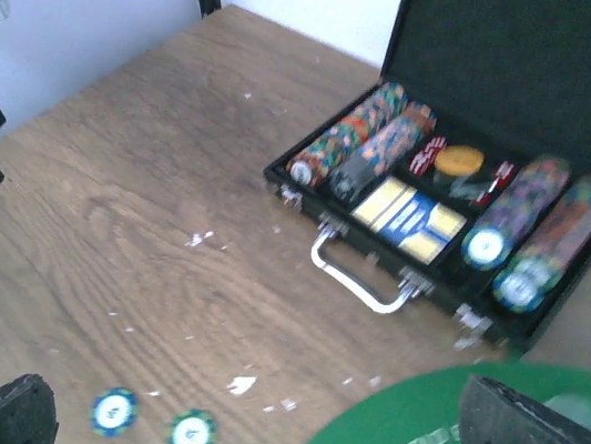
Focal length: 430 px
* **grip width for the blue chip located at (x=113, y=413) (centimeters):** 4.0
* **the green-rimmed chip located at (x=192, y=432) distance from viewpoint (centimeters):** 35.2
